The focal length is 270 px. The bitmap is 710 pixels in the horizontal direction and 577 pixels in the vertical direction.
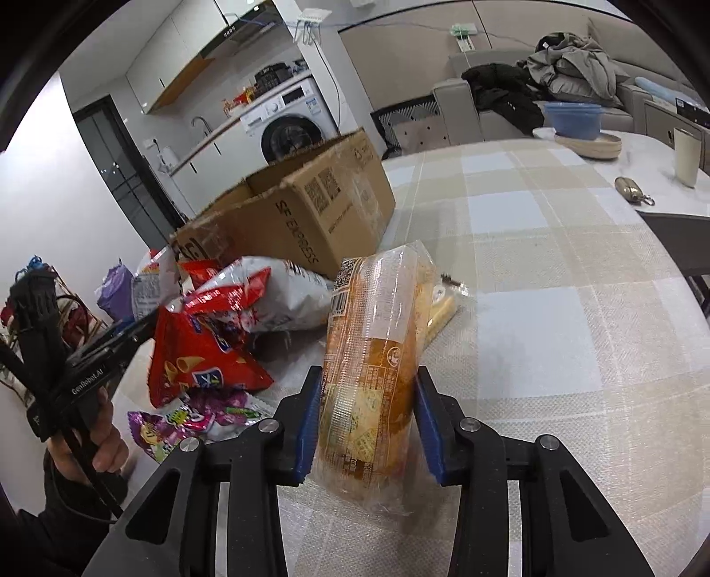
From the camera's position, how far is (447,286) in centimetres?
20.9

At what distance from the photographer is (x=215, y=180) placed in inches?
91.61

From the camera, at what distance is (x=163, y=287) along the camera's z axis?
176mm

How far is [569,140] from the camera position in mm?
467

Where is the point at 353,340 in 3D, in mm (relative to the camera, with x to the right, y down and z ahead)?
(-6, 13, 112)

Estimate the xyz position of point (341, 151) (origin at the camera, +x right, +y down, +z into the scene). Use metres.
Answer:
(-0.023, -0.132, 0.203)

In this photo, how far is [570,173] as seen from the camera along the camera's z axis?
27.1 centimetres

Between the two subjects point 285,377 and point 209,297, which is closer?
point 209,297

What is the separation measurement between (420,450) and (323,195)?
7.00 inches

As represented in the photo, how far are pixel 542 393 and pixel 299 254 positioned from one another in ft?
0.669

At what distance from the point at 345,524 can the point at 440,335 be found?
0.138 meters

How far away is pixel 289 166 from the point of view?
1.104 feet

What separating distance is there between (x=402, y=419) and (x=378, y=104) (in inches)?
107.94

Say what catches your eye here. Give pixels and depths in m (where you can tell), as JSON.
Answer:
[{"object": "plate", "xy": [601, 148]}, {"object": "checked tablecloth", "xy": [554, 266], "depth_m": 0.185}, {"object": "clear orange snack pack", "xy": [377, 355]}, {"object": "cream cup", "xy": [687, 155]}]

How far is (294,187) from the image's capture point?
0.165 metres

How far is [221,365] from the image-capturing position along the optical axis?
166 millimetres

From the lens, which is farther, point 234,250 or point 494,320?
point 234,250

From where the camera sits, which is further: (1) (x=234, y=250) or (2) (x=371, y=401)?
(1) (x=234, y=250)
